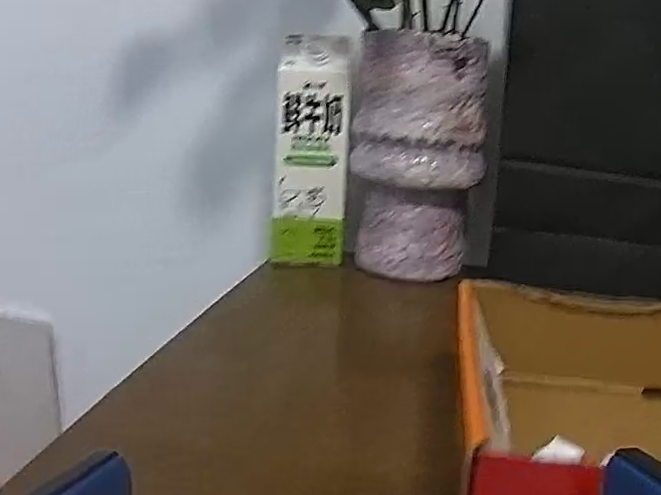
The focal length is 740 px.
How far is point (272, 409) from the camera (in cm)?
46.9
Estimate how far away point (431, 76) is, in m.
0.684
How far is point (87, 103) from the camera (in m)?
0.901
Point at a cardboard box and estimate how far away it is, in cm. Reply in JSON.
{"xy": [315, 67], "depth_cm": 73.5}
